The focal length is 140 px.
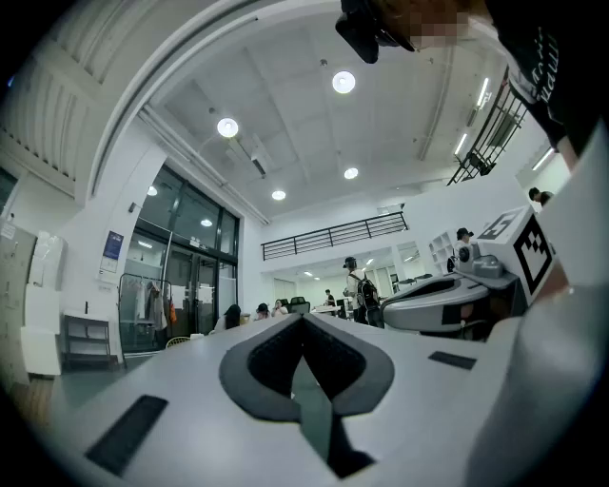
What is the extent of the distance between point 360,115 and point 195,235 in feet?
19.032

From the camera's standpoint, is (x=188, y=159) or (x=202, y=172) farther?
(x=202, y=172)

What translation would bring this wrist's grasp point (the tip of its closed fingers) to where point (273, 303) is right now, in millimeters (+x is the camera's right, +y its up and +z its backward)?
(-1202, -2602, -6010)

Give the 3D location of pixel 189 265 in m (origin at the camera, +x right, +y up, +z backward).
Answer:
(-2.777, -0.534, -3.091)

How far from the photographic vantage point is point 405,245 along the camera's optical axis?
4455mm

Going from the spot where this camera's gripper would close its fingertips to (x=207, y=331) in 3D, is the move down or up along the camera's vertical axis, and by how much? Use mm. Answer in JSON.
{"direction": "down", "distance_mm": 2224}

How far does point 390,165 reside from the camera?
4764 millimetres

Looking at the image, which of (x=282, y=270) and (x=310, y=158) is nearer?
(x=310, y=158)

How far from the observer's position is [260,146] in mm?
3594

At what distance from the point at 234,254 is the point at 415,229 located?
6.299 meters

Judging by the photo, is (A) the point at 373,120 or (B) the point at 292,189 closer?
(A) the point at 373,120

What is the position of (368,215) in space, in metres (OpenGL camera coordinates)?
(2.615, 1.122, -5.147)

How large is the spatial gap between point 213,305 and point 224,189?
365.1 cm

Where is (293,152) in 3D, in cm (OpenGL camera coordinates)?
(-22.0, 301.2, -423.3)

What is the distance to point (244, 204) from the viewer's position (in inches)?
200.15

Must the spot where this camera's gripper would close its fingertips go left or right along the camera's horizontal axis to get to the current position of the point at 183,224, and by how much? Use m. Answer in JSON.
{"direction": "left", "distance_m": 3.051}

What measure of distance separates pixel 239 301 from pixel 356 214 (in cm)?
526.0

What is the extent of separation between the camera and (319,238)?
5.415m

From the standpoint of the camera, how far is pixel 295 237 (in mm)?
5673

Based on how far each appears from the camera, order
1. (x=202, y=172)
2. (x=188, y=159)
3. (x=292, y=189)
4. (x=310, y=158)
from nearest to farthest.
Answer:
(x=188, y=159) → (x=202, y=172) → (x=310, y=158) → (x=292, y=189)

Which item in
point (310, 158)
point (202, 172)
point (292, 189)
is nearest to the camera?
point (202, 172)

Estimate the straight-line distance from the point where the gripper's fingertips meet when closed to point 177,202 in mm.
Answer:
4472

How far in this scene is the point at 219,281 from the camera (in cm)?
394.7

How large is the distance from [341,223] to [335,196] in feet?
4.555

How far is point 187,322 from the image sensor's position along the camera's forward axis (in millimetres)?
2621

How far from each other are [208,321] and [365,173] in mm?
7345

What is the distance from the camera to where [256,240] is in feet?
19.297
